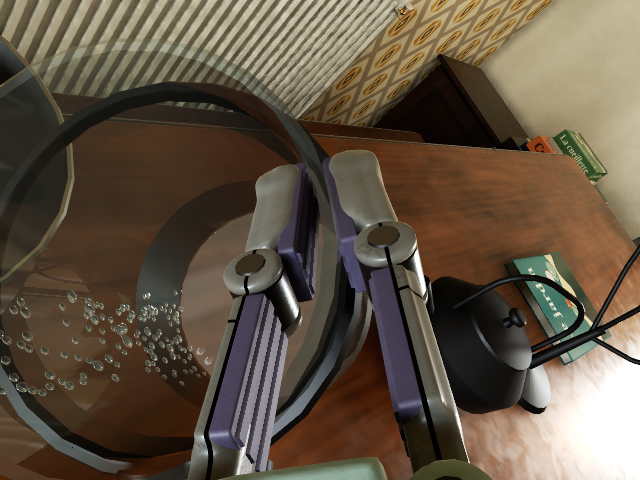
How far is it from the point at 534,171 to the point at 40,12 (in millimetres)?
1068

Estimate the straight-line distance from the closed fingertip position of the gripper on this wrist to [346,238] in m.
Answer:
0.022

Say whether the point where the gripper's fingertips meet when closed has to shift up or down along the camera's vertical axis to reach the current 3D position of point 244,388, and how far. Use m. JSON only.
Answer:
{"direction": "down", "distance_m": 0.028}

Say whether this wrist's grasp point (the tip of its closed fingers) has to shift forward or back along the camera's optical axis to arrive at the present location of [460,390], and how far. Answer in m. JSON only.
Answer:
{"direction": "forward", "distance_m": 0.380}

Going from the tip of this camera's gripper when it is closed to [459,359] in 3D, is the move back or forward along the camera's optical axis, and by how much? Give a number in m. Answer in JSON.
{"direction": "forward", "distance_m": 0.375}

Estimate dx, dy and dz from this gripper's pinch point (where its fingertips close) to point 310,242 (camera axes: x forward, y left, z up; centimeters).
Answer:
(-0.5, 0.3, -0.6)

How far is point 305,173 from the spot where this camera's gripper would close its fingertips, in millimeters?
15

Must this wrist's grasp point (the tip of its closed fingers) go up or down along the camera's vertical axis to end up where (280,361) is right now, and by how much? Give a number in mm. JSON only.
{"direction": "down", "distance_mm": 28}

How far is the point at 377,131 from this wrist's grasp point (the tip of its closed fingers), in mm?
1489

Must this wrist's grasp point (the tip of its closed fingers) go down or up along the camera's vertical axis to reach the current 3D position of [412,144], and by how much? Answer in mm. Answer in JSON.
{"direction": "up", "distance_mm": 147}

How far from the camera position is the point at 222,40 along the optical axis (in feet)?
4.382

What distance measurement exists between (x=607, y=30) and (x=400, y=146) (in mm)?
1725

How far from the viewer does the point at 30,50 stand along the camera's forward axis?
109.4cm

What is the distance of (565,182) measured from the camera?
1392mm

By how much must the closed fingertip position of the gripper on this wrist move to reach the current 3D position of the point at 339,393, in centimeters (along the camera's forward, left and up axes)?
(34.8, -1.6, -13.8)

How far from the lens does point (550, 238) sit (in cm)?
107.7

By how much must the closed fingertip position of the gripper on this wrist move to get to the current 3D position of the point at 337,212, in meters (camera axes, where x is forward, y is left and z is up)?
(-0.013, -0.002, 0.001)

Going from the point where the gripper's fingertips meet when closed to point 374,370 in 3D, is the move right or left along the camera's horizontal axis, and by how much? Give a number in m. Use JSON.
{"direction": "right", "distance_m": 0.051}

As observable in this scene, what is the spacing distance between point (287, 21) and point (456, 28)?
90.6 centimetres

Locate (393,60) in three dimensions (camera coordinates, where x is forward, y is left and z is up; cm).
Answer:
(202.6, -27.0, 66.0)
